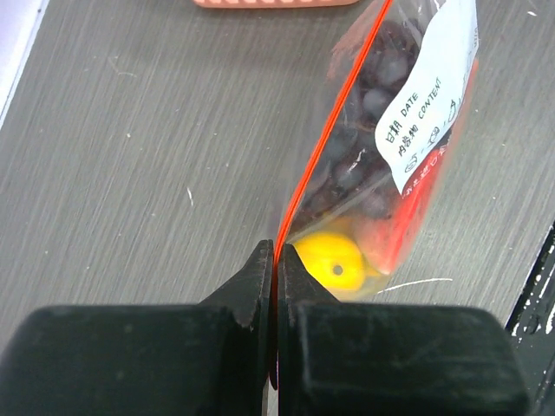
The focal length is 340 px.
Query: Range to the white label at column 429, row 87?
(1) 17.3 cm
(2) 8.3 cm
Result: 1
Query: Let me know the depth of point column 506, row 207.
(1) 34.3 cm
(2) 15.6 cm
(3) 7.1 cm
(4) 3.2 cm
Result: 1
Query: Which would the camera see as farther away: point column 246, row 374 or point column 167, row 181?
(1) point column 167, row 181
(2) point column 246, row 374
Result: 1
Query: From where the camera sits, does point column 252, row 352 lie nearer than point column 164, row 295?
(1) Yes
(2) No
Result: 1
